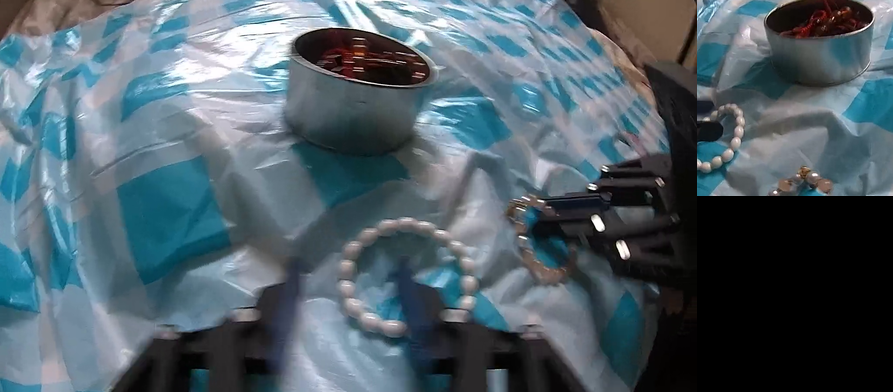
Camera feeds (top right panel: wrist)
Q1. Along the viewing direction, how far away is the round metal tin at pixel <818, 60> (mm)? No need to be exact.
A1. 170

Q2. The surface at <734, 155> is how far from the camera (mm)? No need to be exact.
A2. 152

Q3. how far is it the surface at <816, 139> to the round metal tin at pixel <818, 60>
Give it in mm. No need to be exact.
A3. 64

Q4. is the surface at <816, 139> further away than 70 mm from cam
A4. yes

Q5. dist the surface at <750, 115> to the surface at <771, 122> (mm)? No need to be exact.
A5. 22

